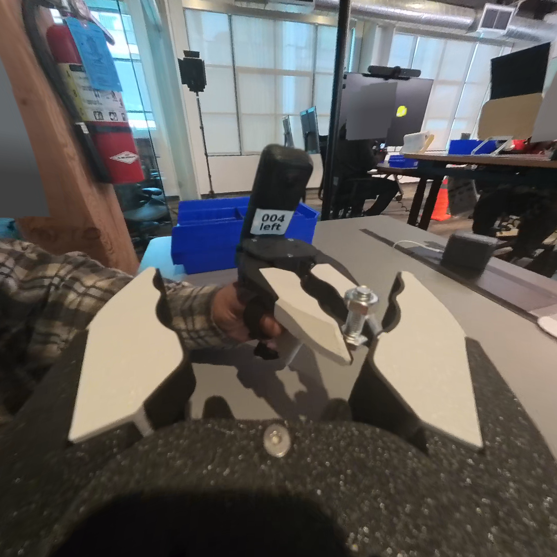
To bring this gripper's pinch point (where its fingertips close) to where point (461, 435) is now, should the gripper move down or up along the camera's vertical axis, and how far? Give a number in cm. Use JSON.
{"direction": "down", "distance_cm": 4.6}

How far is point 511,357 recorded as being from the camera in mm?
283

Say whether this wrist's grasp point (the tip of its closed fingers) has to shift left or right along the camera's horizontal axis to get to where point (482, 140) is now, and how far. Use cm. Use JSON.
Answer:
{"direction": "right", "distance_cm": 150.6}

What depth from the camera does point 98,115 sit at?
534 mm

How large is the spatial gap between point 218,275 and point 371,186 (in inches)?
92.52

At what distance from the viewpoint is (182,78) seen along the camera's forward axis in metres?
2.734

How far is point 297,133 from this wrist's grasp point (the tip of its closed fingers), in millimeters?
5550

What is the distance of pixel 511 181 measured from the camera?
1.362m

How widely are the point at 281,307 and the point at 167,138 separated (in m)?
4.879

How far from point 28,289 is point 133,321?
299 millimetres

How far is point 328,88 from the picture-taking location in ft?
15.328

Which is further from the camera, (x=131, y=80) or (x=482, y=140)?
(x=131, y=80)

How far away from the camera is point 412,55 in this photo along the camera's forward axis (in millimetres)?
4626

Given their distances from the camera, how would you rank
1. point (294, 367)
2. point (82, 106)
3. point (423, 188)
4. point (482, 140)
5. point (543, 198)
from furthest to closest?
point (423, 188) > point (482, 140) > point (543, 198) > point (82, 106) > point (294, 367)

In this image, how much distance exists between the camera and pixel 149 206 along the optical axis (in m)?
2.268

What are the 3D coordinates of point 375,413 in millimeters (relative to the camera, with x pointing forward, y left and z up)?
(70, -29, -40)

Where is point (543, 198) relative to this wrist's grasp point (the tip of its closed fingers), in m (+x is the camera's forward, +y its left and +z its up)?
(1.457, -1.813, 0.540)

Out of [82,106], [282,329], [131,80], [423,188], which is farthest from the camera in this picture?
[131,80]

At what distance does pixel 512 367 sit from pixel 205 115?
532.5 centimetres

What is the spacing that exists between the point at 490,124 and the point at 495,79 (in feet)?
0.823

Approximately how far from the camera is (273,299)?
15.5 centimetres

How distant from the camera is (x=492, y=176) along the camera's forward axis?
146.7 centimetres

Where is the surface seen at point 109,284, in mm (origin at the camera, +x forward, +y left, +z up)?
(293, 212, -8)

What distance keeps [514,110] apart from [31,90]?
7.458 ft

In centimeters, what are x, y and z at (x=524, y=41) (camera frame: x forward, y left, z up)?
(464.3, -489.6, 470.6)

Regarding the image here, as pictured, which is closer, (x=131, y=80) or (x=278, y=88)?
(x=131, y=80)

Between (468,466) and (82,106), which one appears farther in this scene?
(82,106)
